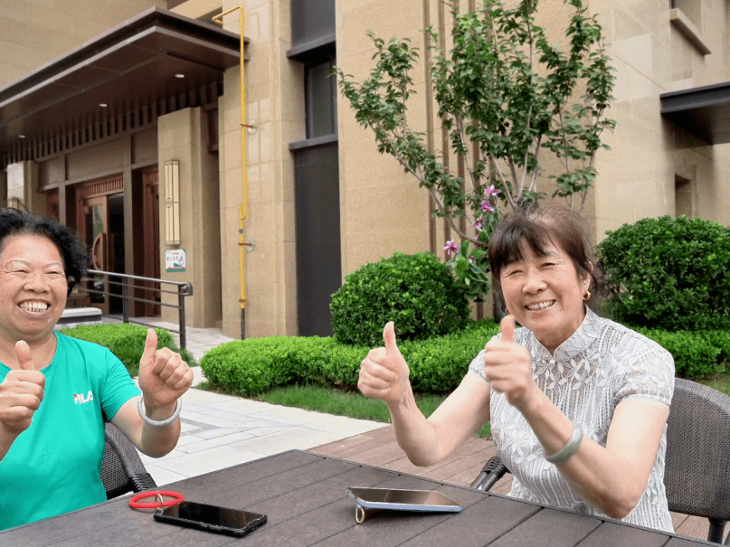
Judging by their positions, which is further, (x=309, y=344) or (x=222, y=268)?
(x=222, y=268)

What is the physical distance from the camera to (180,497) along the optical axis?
5.17 feet

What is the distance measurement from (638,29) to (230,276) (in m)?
7.24

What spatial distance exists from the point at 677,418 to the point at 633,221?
660 centimetres

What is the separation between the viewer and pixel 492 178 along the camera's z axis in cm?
741

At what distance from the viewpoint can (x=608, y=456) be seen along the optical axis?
1429 millimetres

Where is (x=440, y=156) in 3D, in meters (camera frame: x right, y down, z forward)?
(0.98, -1.51, 8.38)

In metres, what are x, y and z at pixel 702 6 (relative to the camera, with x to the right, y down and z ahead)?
(4.94, -3.92, 9.79)

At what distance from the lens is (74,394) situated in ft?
6.03

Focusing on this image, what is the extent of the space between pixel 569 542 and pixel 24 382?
1.20 m

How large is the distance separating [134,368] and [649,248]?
5922mm

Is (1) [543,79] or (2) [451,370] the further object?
(1) [543,79]

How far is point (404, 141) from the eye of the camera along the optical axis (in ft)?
24.5

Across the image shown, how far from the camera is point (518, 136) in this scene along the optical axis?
22.7ft

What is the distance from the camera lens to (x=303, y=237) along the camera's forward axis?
10.7 meters

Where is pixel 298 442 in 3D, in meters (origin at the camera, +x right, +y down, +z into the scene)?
(-0.50, 1.27, 4.77)

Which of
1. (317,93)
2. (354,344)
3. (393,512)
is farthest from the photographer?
(317,93)

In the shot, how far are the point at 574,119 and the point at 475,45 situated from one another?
4.40 feet

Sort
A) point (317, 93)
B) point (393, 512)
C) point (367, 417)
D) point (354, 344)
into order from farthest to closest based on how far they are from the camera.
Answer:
1. point (317, 93)
2. point (354, 344)
3. point (367, 417)
4. point (393, 512)

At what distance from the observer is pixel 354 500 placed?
159 cm

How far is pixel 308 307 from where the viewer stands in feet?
34.8

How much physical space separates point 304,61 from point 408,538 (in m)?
10.4

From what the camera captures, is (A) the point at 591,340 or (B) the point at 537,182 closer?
(A) the point at 591,340
